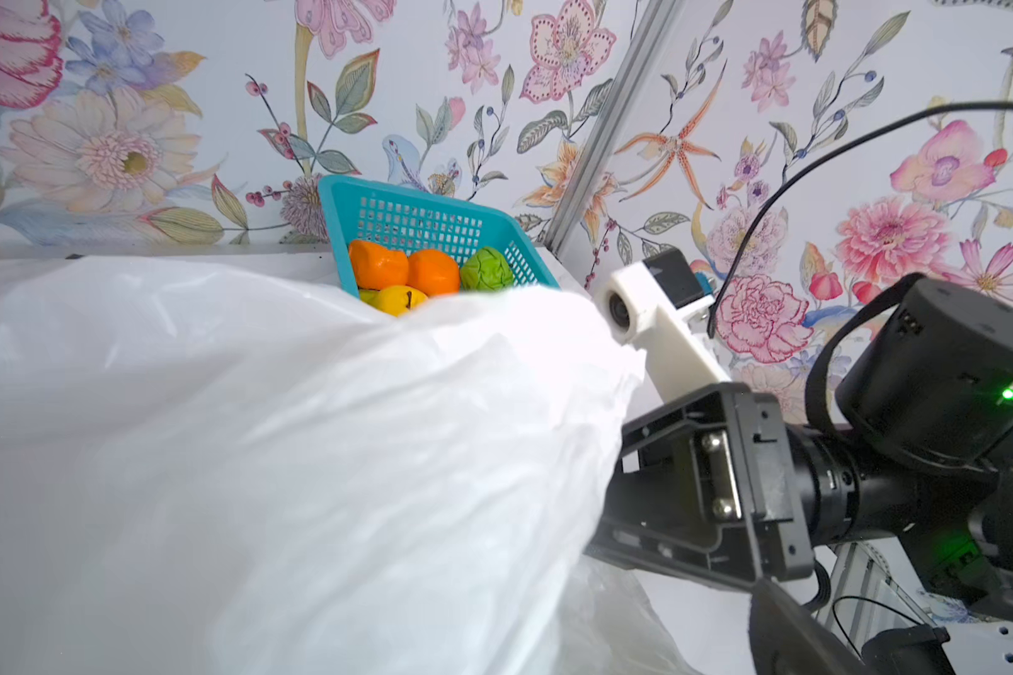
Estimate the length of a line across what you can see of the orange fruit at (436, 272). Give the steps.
True span ≈ 6.4 cm
Edge pixels: (409, 272), (459, 272)
Apparent span = 459 - 409 = 50 px
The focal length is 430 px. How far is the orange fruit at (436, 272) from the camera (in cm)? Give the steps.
Distance from the camera = focal length × true span / apparent span = 430 × 6.4 / 50 = 55.0 cm
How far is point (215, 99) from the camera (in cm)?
43.8
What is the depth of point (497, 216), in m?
0.622
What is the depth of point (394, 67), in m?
0.528
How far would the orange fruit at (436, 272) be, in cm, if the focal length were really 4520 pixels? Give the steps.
Distance from the camera = focal length × true span / apparent span = 4520 × 6.4 / 50 = 578.6 cm
